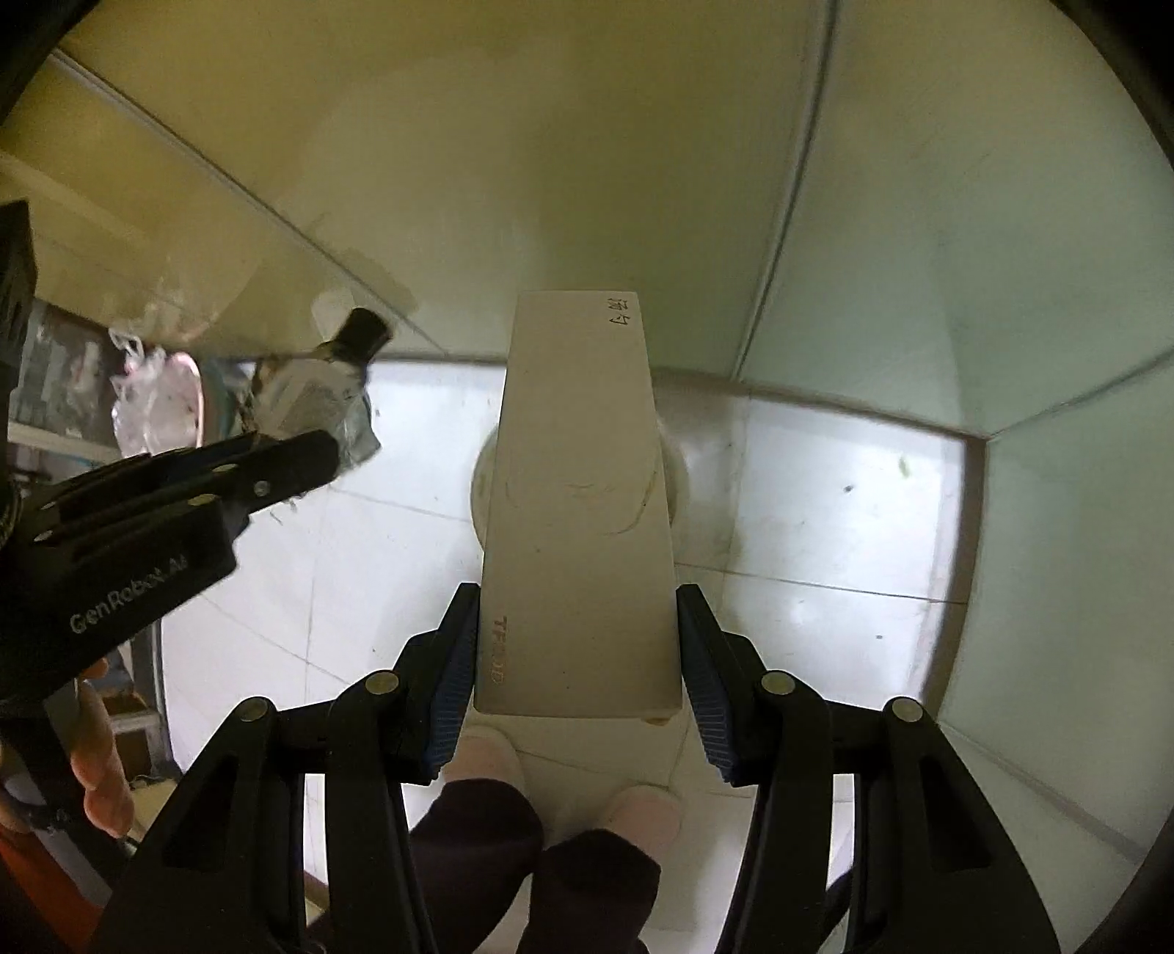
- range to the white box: 5.0 inches
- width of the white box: 2.0 inches
